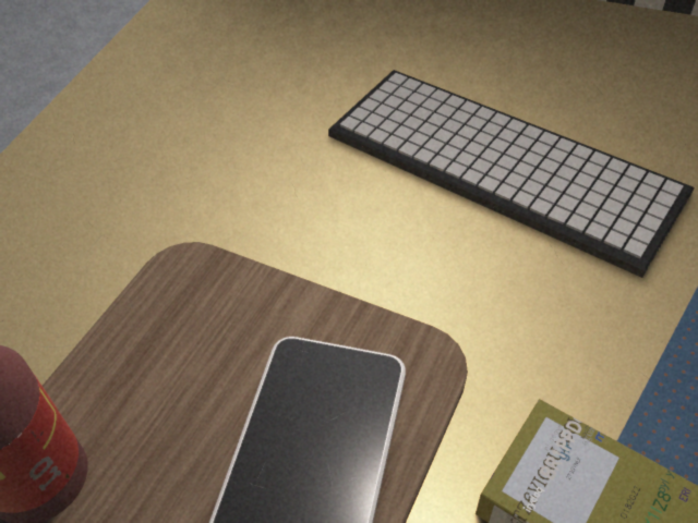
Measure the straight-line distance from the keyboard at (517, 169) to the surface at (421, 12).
33.1 cm.

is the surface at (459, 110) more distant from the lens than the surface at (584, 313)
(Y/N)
Y.

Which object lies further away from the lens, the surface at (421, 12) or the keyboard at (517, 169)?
The surface at (421, 12).

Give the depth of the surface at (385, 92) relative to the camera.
85.1 cm.

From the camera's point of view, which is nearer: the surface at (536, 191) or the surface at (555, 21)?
The surface at (536, 191).

